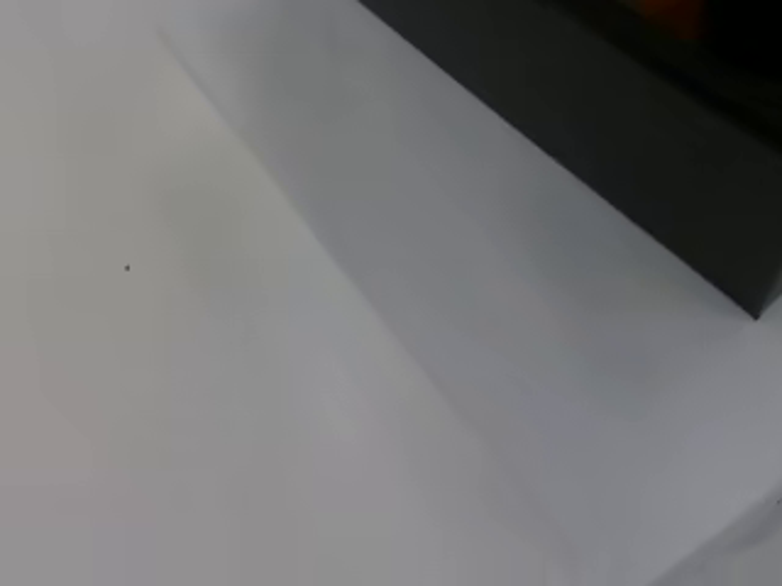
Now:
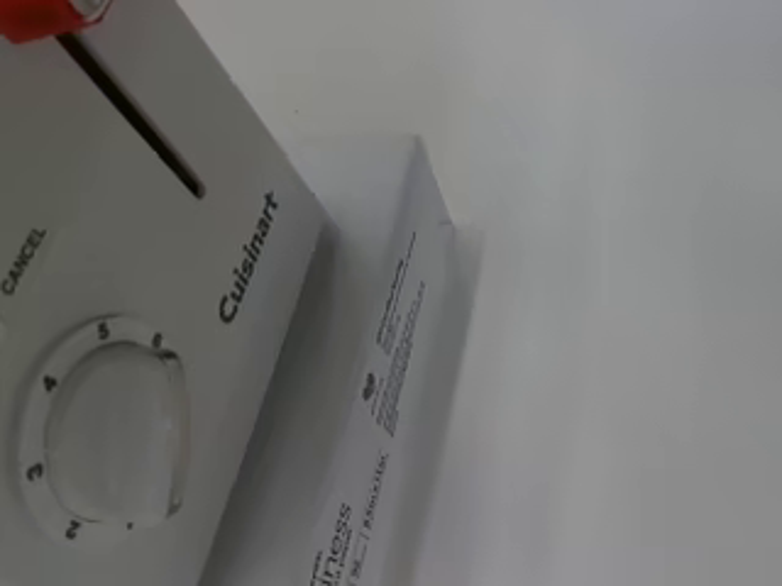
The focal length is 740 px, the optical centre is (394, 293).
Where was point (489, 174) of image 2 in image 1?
out of view
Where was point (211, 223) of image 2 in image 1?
out of view
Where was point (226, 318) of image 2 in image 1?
out of view
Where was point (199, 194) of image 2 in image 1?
out of view
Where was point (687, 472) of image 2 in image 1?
[43, 295]
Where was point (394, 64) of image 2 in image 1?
out of view
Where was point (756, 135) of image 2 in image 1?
[71, 65]
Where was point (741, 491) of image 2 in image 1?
[69, 294]
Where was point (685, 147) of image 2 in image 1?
[33, 87]
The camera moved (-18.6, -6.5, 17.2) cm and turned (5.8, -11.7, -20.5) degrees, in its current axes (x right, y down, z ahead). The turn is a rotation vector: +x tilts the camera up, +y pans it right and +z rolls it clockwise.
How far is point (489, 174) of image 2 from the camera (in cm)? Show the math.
Match in image 1: out of view, so can't triangulate
Estimated depth ≈ 32.3 cm
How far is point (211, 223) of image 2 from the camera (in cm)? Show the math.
Match in image 1: out of view, so can't triangulate
Estimated depth ≈ 19.7 cm
